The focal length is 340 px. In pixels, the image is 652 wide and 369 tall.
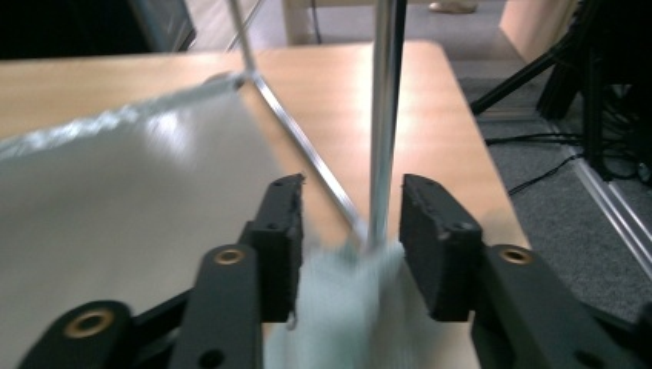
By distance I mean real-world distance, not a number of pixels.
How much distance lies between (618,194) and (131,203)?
4.395 ft

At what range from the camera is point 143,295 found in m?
0.199

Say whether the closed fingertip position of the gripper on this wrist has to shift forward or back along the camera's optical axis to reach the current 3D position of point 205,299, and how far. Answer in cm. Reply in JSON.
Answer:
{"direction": "back", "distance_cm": 5.6}

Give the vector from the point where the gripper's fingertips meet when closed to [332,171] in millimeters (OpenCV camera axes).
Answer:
(-3, -17, 149)

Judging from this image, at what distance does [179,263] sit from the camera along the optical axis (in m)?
0.213

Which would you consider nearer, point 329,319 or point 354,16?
point 329,319

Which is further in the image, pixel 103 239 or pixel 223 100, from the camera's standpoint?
pixel 223 100

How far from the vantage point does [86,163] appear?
29.1 centimetres

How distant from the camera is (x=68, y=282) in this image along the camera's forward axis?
209 mm

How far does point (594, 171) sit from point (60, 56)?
6.434 ft

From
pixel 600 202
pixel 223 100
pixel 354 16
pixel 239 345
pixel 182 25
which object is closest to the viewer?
pixel 239 345

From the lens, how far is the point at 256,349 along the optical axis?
1.87 inches

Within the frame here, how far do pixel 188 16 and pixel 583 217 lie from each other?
216.9 cm

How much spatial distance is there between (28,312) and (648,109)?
1.557 m

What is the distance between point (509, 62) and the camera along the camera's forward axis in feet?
5.528

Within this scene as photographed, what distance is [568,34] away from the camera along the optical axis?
1.123m

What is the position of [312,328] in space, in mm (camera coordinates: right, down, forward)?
(-6, 74, 171)

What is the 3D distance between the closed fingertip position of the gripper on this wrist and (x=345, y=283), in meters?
0.088

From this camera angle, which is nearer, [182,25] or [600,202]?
[600,202]

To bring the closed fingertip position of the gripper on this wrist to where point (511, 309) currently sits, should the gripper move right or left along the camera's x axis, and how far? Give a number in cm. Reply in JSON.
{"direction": "right", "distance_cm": 2.2}

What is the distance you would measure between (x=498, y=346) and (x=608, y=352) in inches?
0.85

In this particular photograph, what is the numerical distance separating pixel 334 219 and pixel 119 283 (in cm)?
14.1

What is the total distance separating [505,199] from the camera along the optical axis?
0.758 ft

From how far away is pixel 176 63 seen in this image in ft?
1.374

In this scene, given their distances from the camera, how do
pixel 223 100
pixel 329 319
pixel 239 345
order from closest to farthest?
pixel 239 345 → pixel 329 319 → pixel 223 100

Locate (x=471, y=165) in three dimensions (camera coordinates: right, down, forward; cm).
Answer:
(11.2, -1.5, 25.6)

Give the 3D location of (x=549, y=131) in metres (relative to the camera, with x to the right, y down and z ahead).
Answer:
(0.864, -0.203, 1.278)
